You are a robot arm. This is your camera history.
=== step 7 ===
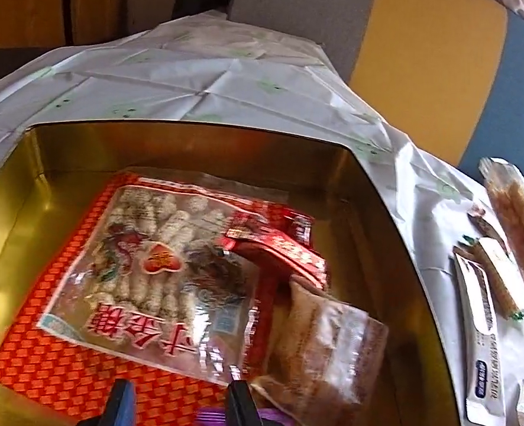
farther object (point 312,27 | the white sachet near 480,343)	Point 312,27
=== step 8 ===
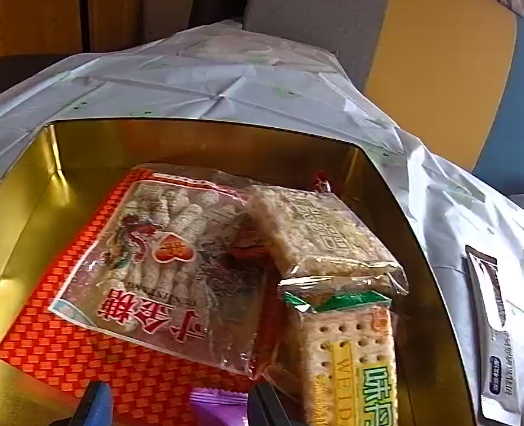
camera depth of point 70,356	16 cm
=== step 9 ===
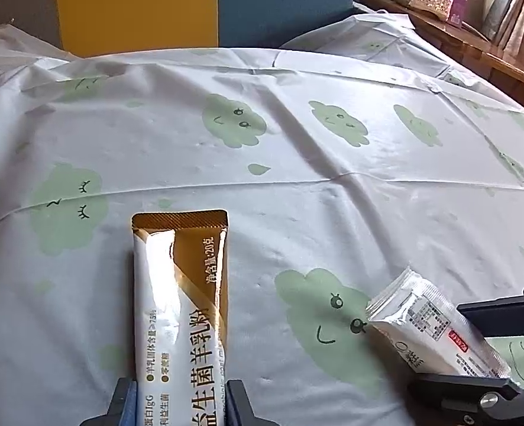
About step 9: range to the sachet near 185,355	11 cm
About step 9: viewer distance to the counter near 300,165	23 cm
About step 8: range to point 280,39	85 cm
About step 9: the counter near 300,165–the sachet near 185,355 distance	15 cm
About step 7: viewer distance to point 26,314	17 cm
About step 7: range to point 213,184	29 cm
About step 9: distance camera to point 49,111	24 cm
